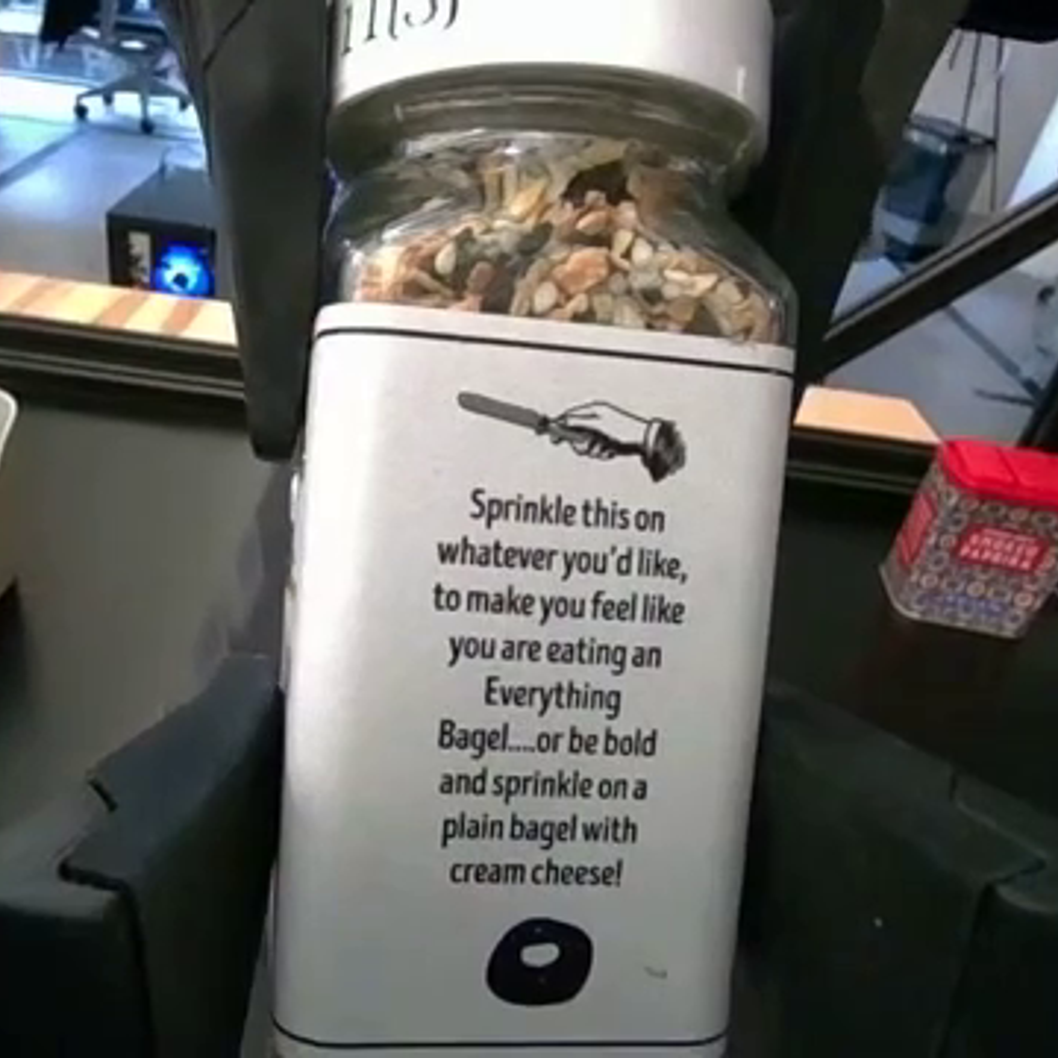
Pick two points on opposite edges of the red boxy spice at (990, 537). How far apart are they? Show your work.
Real size ~ 9.1 cm
Edge pixels: (950, 623), (1032, 451)
Size in the image = sqrt((1032 - 950)**2 + (623 - 451)**2) = 191 px
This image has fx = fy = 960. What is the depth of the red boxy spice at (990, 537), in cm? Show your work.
Depth = focal length * real size / size in the image = 960 * 9.1 / 191 = 45.7 cm
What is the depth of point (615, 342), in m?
0.08
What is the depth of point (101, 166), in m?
3.63
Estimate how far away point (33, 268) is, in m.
2.73
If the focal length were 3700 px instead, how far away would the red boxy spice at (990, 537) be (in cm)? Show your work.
Depth = focal length * real size / size in the image = 3700 * 9.1 / 191 = 176.3 cm
